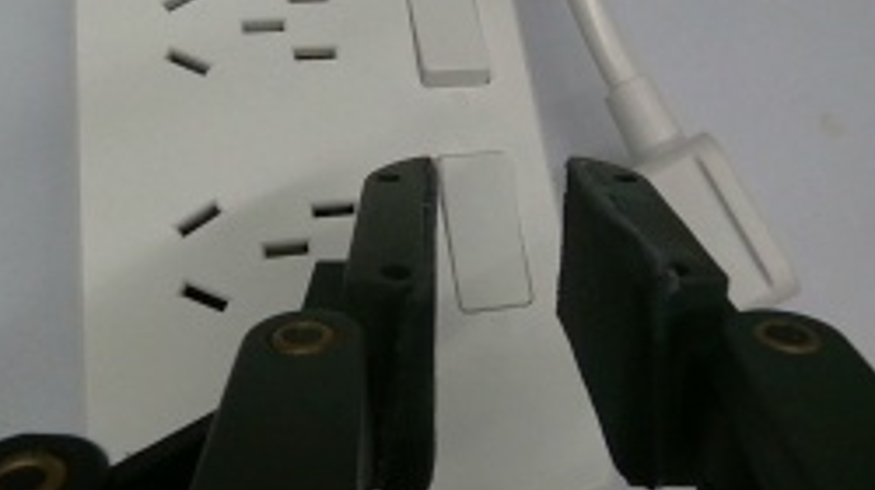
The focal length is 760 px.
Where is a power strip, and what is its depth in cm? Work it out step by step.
Location: (302, 50)
Endpoints: (80, 170), (542, 156)
Span in pixels = √((542 − 80)² + (170 − 156)²) = 462 px
Physical span ≈ 8.2 cm
Depth = focal length × physical span ÷ span in pixels = 760 × 8.2 ÷ 462 = 13.5 cm
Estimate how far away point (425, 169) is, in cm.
10.4
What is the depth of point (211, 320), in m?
0.13
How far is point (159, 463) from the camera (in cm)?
6.9
